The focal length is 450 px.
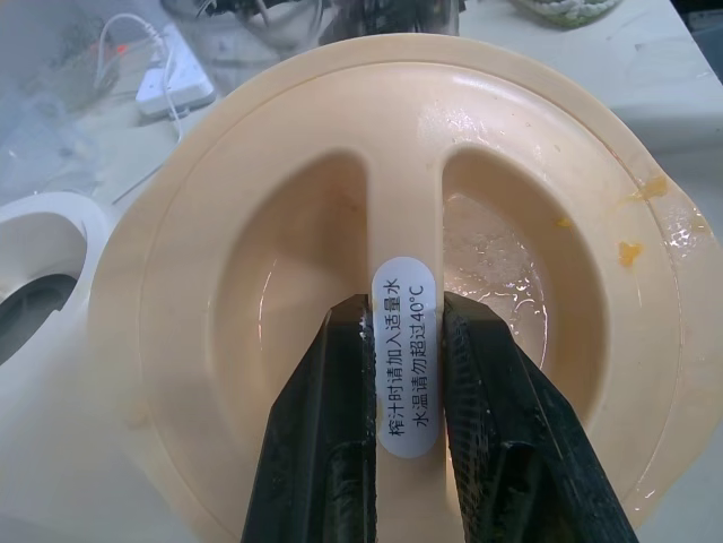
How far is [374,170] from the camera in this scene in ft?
0.315

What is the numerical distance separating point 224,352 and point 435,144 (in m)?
0.066

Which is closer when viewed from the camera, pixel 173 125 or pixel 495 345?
pixel 495 345

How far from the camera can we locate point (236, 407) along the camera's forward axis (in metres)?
0.098

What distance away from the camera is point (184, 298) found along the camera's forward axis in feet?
0.317

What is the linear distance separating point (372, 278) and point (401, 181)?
2.2 cm

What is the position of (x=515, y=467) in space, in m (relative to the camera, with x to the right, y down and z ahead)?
(0.022, 0.027, 0.061)

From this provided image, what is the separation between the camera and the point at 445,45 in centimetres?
10.7

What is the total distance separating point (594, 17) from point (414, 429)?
452mm

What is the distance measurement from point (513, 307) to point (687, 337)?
3.8 centimetres

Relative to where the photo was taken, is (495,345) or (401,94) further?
(401,94)

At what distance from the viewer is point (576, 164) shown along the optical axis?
102 mm

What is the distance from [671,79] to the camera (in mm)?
332

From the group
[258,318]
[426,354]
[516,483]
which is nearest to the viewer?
[516,483]

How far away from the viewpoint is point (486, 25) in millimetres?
430

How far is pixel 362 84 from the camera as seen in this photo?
10.3cm

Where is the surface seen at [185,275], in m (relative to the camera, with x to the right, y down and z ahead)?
(-0.039, 0.000, 0.097)
